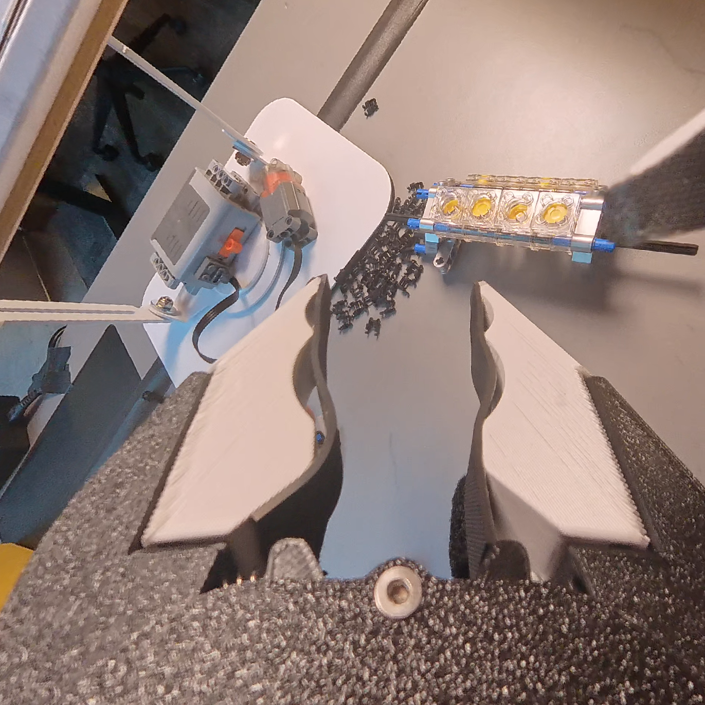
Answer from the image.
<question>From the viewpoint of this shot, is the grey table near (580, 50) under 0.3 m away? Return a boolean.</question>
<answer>true</answer>
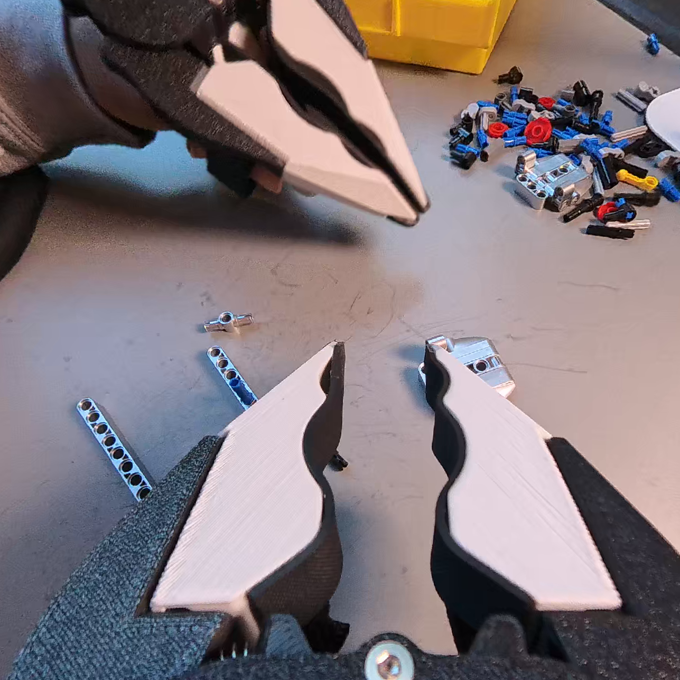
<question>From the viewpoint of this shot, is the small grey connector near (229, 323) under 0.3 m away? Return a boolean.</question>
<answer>true</answer>
